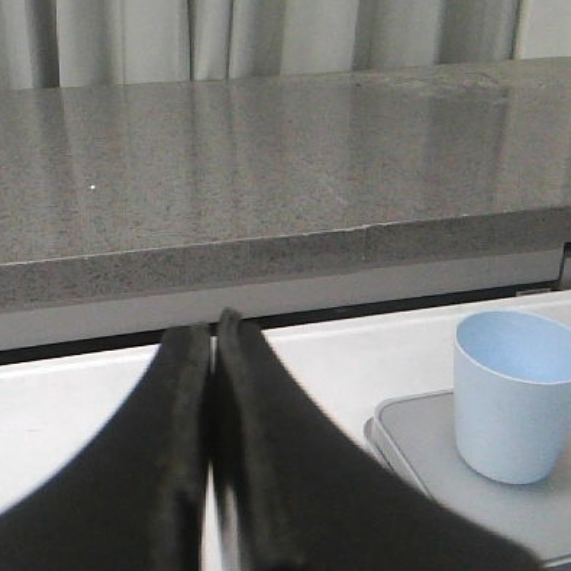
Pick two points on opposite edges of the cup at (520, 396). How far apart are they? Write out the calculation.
True span ≈ 10.1 cm
Endpoints: (515, 483), (526, 313)
Apparent span = √((526 - 515)² + (483 - 313)²) = 170 px
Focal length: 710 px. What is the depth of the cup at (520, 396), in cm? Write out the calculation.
Depth = focal length × true span / apparent span = 710 × 10.1 / 170 = 42.2 cm
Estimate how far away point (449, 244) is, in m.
0.659
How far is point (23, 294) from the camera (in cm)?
59.2
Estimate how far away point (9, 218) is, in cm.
66.4
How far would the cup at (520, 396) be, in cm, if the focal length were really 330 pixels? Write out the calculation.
Depth = focal length × true span / apparent span = 330 × 10.1 / 170 = 19.6 cm
